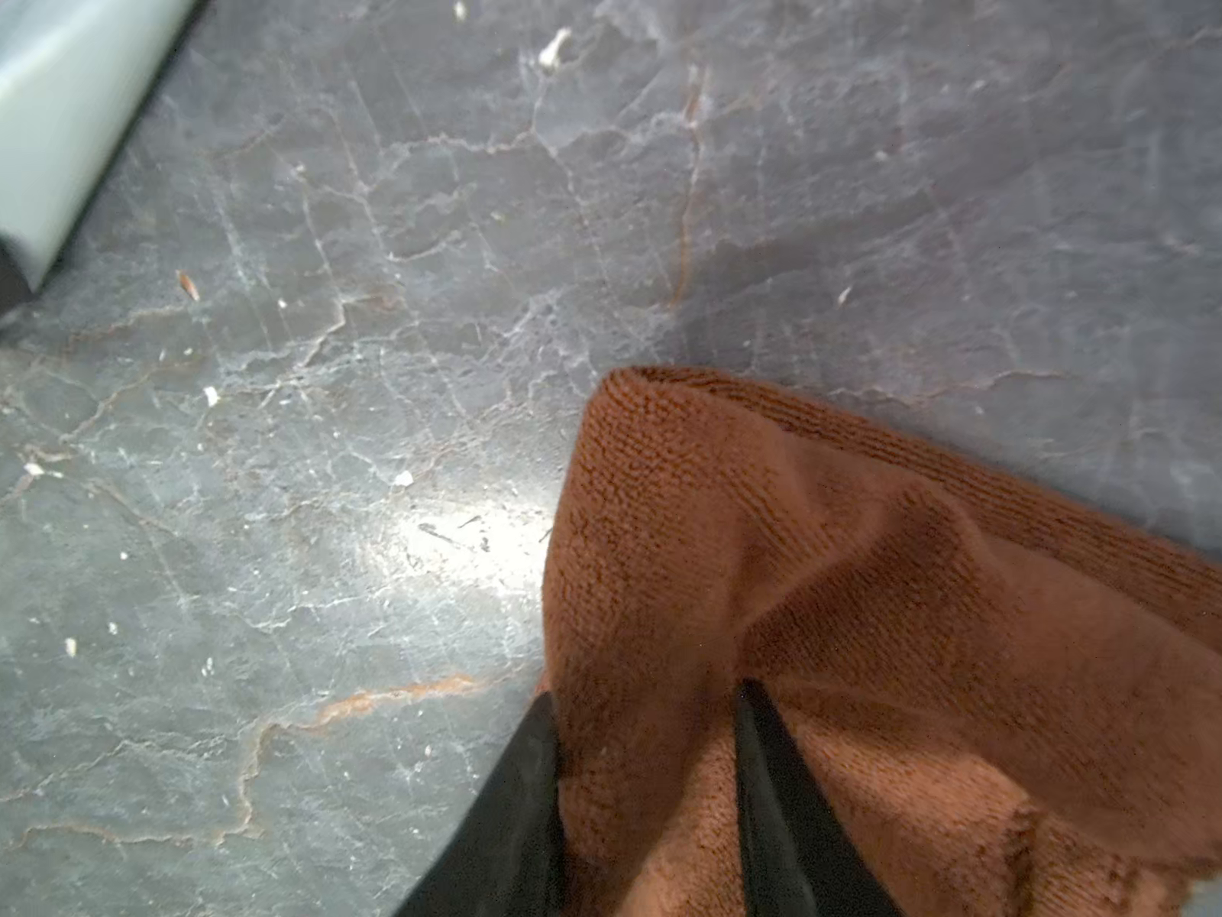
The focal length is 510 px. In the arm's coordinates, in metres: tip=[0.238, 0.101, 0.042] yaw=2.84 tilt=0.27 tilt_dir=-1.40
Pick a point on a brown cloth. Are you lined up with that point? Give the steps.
Brown cloth: pixel (913, 571)
Going straight down, the gripper lands at: (649, 741)
Error right in the picture ~ 0.051 m
Error up in the picture ~ 0.025 m
Picture right, in the arm's axes = (cos(yaw), sin(yaw)) = (cos(2.84), sin(2.84)) = (-0.955, 0.297)
Picture up, in the arm's axes = (-sin(yaw), cos(yaw)) = (-0.297, -0.955)
Move = error right * picture right + error up * picture up = 0.051 * (-0.955, 0.297) + 0.025 * (-0.297, -0.955) = (-0.056, -0.009) m
New position = tip + move = (0.238, 0.101) + (-0.056, -0.009) = (0.182, 0.092) m
Distance to move = sqrt((-0.056)**2 + (-0.009)**2) = 0.057 m
Lined up (within 0.02 m)? 0.057 >= 0.02, so no
